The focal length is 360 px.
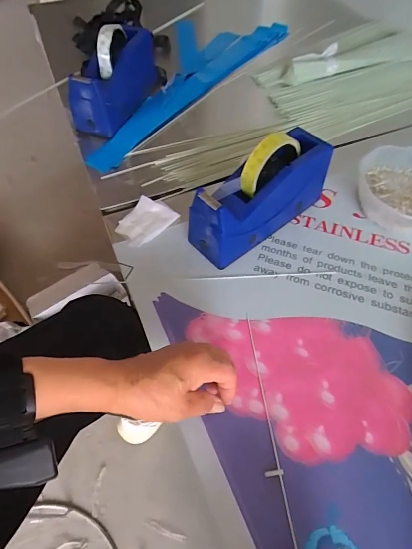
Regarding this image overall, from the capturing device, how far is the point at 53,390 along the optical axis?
272mm

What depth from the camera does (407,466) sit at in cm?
34.1

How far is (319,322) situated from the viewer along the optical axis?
426 millimetres

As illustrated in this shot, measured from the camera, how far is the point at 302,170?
0.455m

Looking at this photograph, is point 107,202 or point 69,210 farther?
point 69,210

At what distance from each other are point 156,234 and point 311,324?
23.6 centimetres

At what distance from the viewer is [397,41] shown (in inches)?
29.97

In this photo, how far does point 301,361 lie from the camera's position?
1.313 feet

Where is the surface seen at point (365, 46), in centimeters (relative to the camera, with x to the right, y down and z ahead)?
(34.5, -49.5, 77.6)

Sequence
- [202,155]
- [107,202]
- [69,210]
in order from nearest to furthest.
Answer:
[107,202] → [202,155] → [69,210]

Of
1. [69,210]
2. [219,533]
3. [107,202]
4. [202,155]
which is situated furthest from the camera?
[69,210]

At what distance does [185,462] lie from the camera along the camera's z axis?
741 mm

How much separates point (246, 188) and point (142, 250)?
0.160 metres

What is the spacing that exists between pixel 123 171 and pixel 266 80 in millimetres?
361

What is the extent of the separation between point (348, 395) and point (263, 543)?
0.532ft

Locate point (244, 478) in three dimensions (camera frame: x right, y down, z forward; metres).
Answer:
(0.036, 0.194, 0.339)

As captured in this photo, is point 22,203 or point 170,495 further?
point 22,203

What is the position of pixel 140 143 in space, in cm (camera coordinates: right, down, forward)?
(-11.0, -22.1, 60.2)

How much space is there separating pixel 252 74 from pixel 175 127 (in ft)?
0.753

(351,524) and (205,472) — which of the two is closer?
(351,524)

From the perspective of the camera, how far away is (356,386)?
385mm

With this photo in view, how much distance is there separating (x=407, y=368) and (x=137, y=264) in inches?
13.48

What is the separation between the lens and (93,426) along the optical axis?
2.496ft
